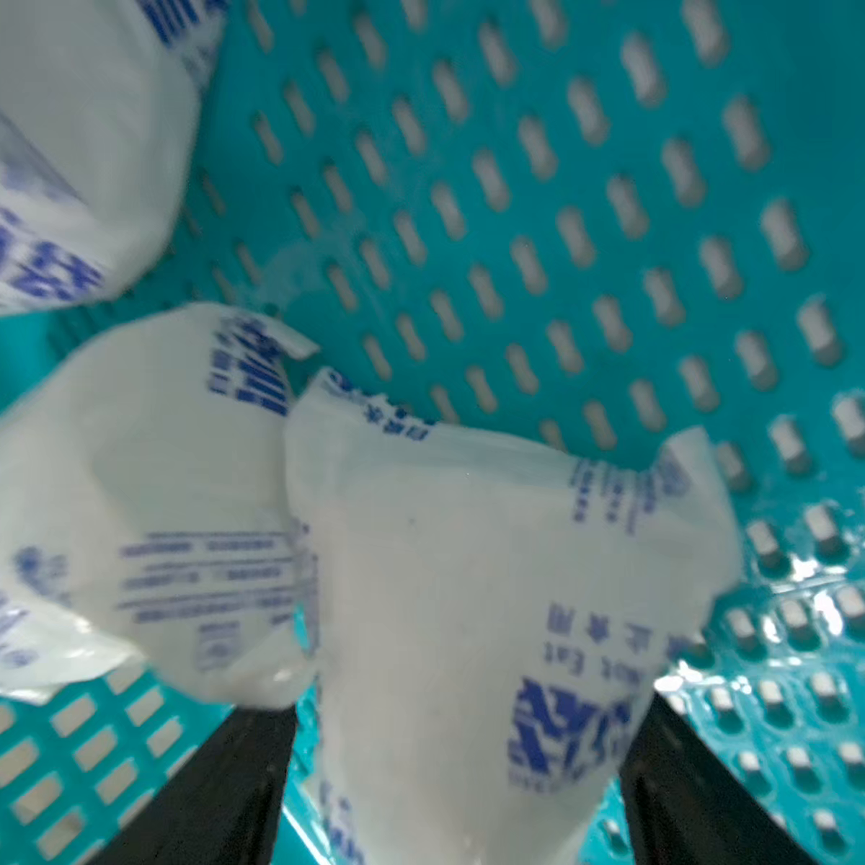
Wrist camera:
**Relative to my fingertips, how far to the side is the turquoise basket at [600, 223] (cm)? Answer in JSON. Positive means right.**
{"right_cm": 2.5}

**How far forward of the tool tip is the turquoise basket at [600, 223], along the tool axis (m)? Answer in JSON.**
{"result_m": 0.022}

